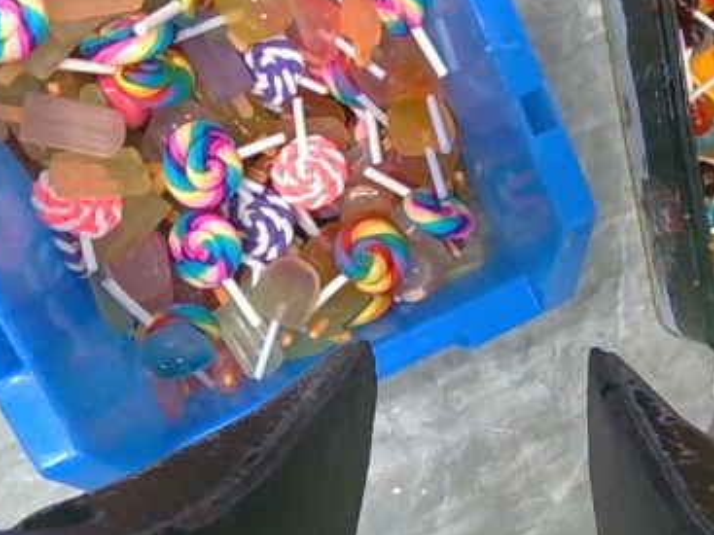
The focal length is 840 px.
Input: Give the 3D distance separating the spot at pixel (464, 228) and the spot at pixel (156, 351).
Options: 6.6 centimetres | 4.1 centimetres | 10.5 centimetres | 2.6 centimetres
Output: 10.5 centimetres
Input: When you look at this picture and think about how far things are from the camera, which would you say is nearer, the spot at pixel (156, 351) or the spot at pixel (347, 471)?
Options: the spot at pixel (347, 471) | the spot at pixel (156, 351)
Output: the spot at pixel (347, 471)
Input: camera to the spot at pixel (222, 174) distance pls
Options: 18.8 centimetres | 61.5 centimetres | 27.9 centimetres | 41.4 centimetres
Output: 27.9 centimetres
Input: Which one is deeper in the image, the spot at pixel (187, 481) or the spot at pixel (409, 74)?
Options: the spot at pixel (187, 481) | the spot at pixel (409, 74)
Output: the spot at pixel (409, 74)
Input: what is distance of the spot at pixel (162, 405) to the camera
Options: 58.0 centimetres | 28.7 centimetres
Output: 28.7 centimetres
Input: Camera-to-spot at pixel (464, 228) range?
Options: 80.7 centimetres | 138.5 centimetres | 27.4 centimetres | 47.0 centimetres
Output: 27.4 centimetres
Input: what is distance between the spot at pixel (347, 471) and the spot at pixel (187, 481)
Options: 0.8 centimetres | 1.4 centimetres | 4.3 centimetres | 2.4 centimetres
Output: 4.3 centimetres
